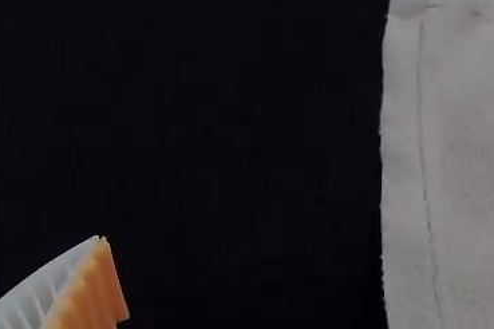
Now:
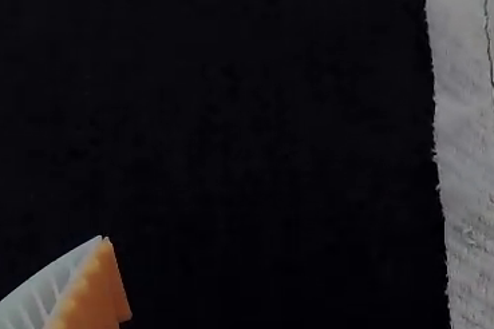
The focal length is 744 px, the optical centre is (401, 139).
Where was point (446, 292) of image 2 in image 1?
[382, 211]
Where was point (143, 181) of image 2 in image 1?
[198, 133]
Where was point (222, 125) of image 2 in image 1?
[252, 105]
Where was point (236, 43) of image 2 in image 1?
[262, 57]
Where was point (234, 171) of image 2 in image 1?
[258, 132]
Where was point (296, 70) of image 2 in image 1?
[300, 77]
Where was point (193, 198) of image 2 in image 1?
[231, 146]
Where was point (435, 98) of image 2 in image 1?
[384, 101]
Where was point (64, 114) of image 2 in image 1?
[144, 89]
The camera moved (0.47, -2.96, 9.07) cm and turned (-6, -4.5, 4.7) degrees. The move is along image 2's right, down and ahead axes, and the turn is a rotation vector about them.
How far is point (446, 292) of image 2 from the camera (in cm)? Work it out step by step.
In image 1: (382, 211)
Lens distortion: small
Corrected for the turn = (382, 211) rotated by (6, 4.5, -4.7) degrees = (443, 132)
Disparity in y = 132 - 292 = -160 px
Pixels from centre = 132 - 139 = -7 px
Depth = (focal length × move down - pixels from centre × move ahead) / disparity = (744 × (-2.96) - (-7) × 9.07) / (-160) = (-2202.24 - (-63.49)) / (-160) = -2138.75 / (-160) = 13.4 cm
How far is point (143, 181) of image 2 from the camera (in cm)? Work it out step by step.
In image 1: (198, 133)
Lens distortion: too large to triangulate
Depth by eye ≈ 14.1 cm
